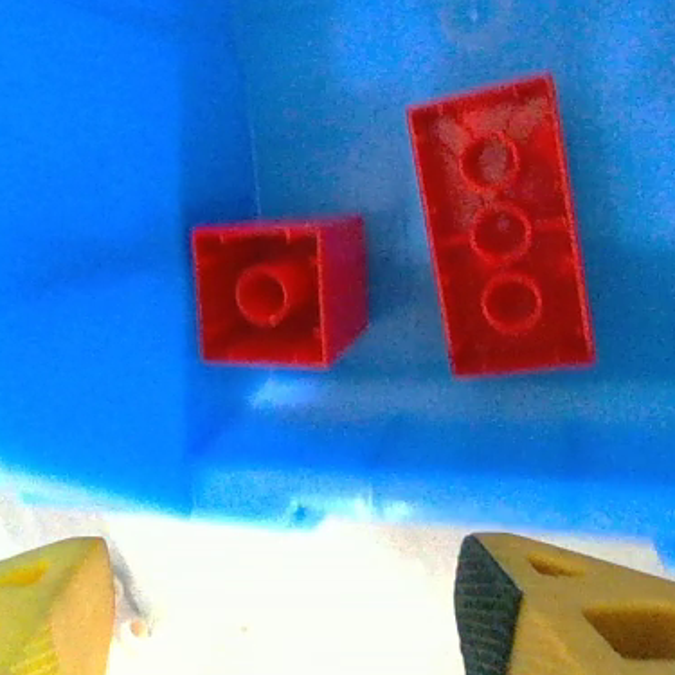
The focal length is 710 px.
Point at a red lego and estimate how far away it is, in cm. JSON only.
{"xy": [488, 144], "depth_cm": 16.1}
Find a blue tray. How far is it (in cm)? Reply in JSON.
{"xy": [76, 67], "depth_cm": 13.2}
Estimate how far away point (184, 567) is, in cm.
24.1
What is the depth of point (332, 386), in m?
0.202
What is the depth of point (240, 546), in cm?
23.1
